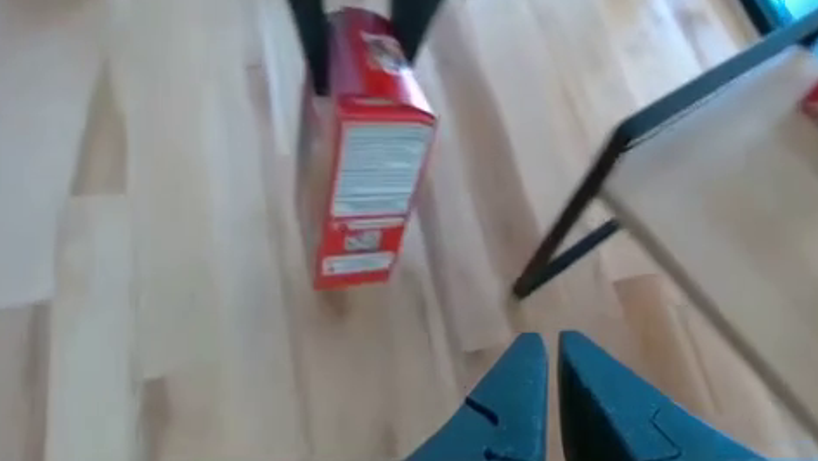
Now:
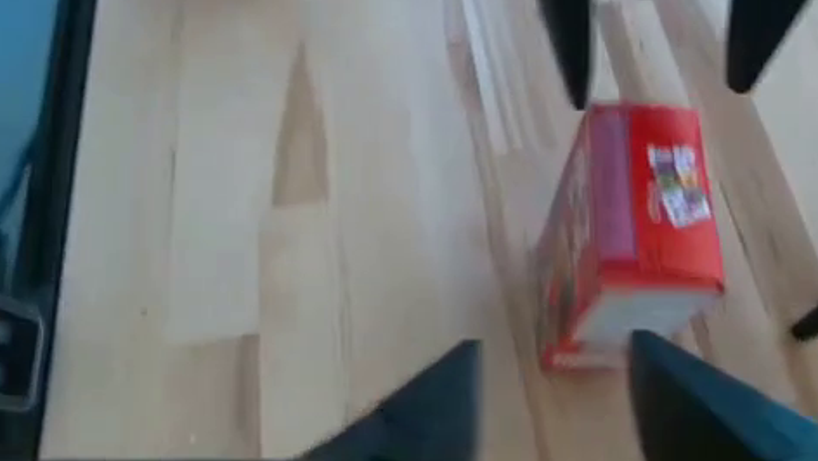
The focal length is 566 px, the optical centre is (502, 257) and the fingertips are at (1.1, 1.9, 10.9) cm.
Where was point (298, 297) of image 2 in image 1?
[93, 274]
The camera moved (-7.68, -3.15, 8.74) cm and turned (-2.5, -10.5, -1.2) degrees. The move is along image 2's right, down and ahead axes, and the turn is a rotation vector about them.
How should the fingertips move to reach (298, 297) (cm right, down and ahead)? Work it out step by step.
Match in image 1: (93, 274)
Lens distortion: too large to triangulate
Estimated depth ≈ 28.7 cm
Right of the camera = (x - centre x) · depth / focal length = (298 - 502) · 28.7 / 566 = -10.3 cm
Down from the camera = (y - centre y) · depth / focal length = (297 - 257) · 28.7 / 566 = 2.0 cm
Offset = (right, down, depth) - fingertips = (-10.3, 2.0, 28.7) - (1.1, 1.9, 10.9) = (-11.4, 0.1, 17.8) cm
Is that point where the fingertips would close? no
